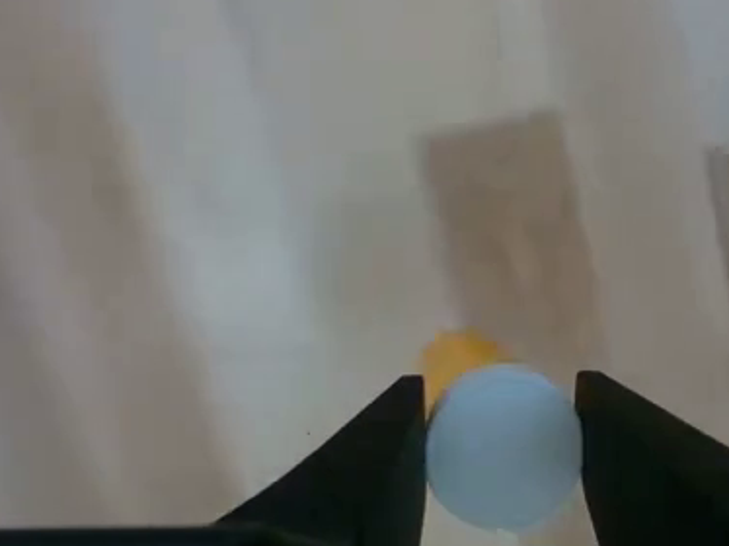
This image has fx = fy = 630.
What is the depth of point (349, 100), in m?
0.20
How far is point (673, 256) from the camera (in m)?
0.21
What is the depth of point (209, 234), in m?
0.20
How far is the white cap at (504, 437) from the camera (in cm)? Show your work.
True span: about 2.7 cm
Opposite edges: (504, 365), (504, 529)
Span in pixels = 529 - 365 = 164 px
Distance from the camera = focal length * true span / span in pixels = 630 * 2.7 / 164 = 10.4 cm
